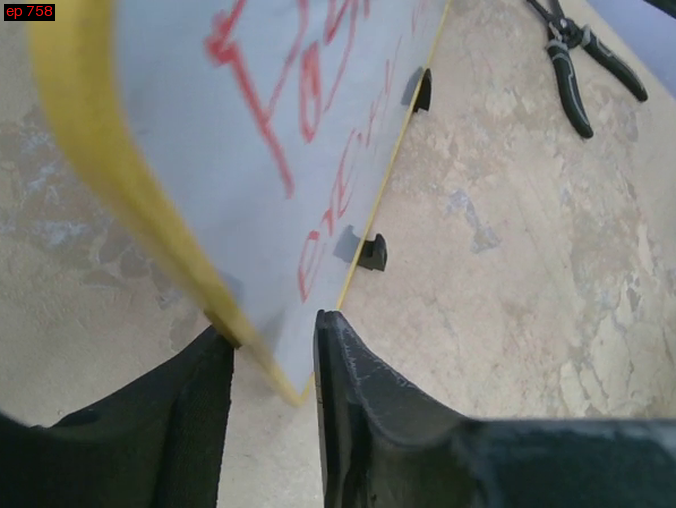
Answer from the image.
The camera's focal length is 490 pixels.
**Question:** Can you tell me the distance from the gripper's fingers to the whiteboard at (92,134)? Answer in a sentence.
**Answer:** Measured from the fingertips, the whiteboard at (92,134) is 0.101 metres away.

